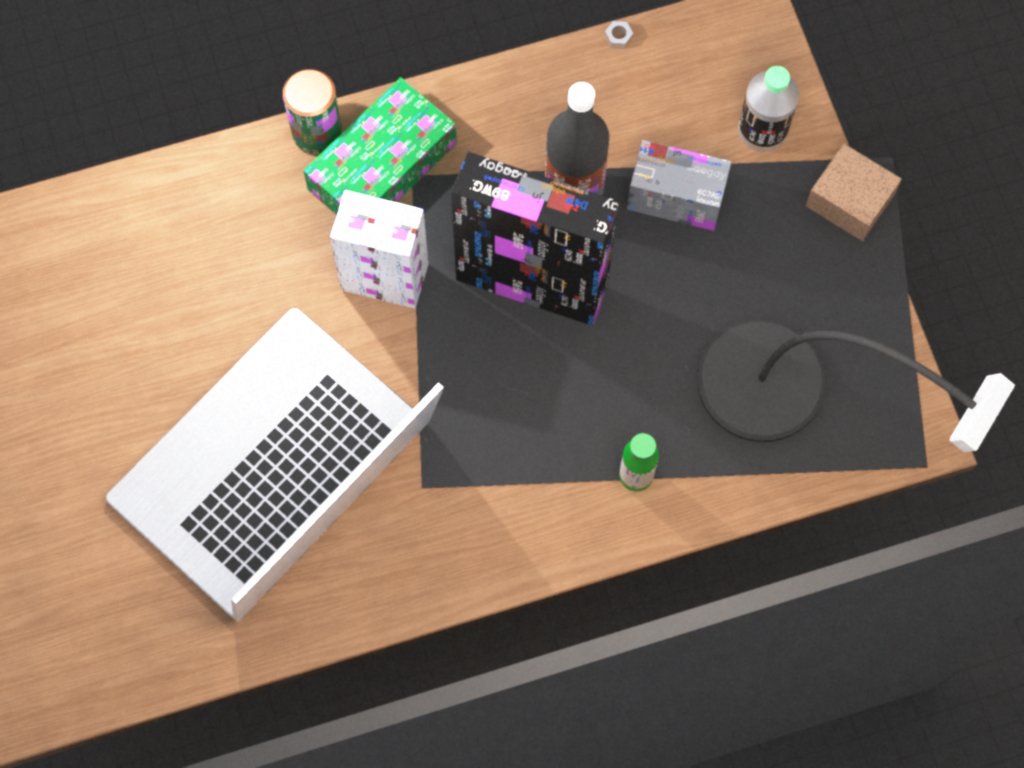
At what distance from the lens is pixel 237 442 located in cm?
252.5

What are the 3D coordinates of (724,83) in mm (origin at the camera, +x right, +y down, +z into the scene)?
(282, -399, 2698)

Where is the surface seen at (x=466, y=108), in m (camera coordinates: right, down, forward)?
(-0.060, -0.364, 2.685)

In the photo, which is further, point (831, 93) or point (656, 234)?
point (831, 93)

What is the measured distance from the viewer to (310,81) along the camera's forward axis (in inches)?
100.83

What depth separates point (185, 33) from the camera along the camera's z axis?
3.425 meters

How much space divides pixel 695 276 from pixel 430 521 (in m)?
0.467

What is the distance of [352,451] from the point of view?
2521 mm

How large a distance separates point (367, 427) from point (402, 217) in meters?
0.275

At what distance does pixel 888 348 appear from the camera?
2.250 metres

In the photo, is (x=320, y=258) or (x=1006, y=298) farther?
(x=1006, y=298)

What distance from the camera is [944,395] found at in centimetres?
256.2

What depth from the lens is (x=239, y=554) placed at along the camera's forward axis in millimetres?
2479

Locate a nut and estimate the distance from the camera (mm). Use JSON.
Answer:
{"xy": [618, 28], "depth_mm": 2713}

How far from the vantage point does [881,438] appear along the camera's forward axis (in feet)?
8.340

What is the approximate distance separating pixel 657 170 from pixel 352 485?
589mm

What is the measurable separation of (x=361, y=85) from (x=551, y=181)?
3.681 feet
